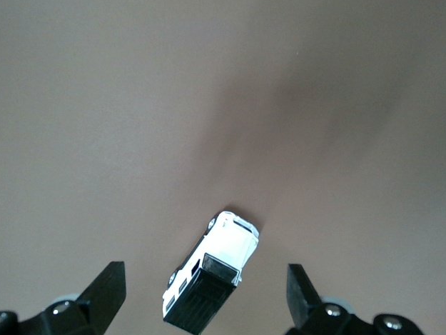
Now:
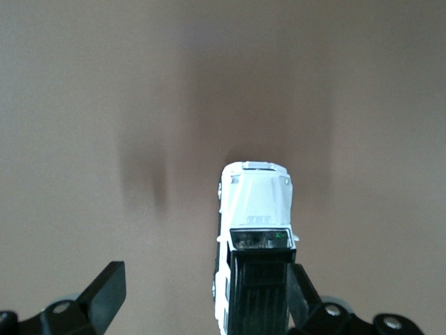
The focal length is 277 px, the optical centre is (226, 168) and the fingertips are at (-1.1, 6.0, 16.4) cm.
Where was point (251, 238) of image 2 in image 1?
[214, 265]
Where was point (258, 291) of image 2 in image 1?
[201, 298]
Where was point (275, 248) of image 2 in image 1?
[225, 279]
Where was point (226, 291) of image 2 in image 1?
[181, 287]
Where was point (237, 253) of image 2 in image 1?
[202, 270]
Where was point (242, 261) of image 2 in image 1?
[202, 277]
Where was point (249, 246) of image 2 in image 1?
[210, 269]
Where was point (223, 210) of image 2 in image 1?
[207, 238]
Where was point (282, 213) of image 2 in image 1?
[241, 260]
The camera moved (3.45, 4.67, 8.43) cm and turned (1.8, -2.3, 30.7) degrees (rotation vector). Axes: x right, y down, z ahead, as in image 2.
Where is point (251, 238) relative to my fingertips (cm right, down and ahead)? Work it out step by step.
Same point in image 1: (214, 265)
Lens distortion: small
Corrected for the turn = (214, 265) rotated by (-1.8, 2.3, -30.7) degrees = (279, 264)
Shift in x = 279 - 251 = 28 px
Pixels from centre = 279 - 226 = 53 px
Depth = (focal length * move right - pixels from centre * move ahead) / shift = (277 * 3.45 - 53 * 8.43) / 28 = (955.65 - 446.79) / 28 = 508.86 / 28 = 18.2 cm
Right of the camera = (x - centre x) * depth / focal length = (251 - 226) * 18.2 / 277 = 1.6 cm
Down from the camera = (y - centre y) * depth / focal length = (238 - 168) * 18.2 / 277 = 4.6 cm
Offset = (right, down, depth) - fingertips = (1.6, 4.6, 18.2) - (-1.1, 6.0, 16.4) = (2.7, -1.4, 1.8) cm
Between the fingers? no
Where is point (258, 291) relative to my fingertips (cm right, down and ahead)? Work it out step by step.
Same point in image 1: (201, 298)
Lens distortion: small
Corrected for the turn = (201, 298) rotated by (-1.8, 2.3, -30.7) degrees = (285, 300)
Shift in x = 285 - 258 = 27 px
Pixels from centre = 285 - 226 = 59 px
Depth = (focal length * move right - pixels from centre * move ahead) / shift = (277 * 3.45 - 59 * 8.43) / 27 = (955.65 - 497.37) / 27 = 458.28 / 27 = 17.0 cm
Right of the camera = (x - centre x) * depth / focal length = (258 - 226) * 17.0 / 277 = 2.0 cm
Down from the camera = (y - centre y) * depth / focal length = (291 - 168) * 17.0 / 277 = 7.5 cm
Offset = (right, down, depth) - fingertips = (2.0, 7.5, 17.0) - (-1.1, 6.0, 16.4) = (3.1, 1.5, 0.6) cm
Between the fingers? maybe
